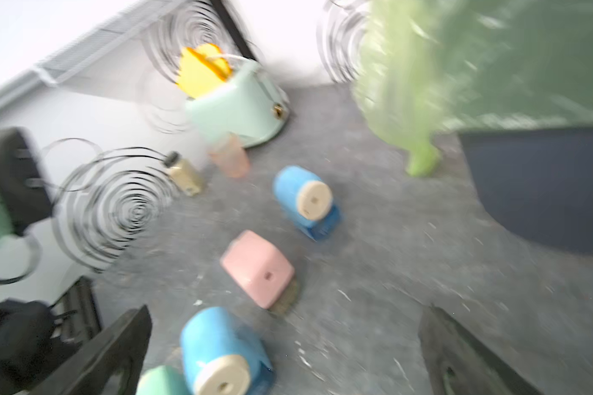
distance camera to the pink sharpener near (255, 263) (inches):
12.1
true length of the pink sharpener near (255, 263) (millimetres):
83
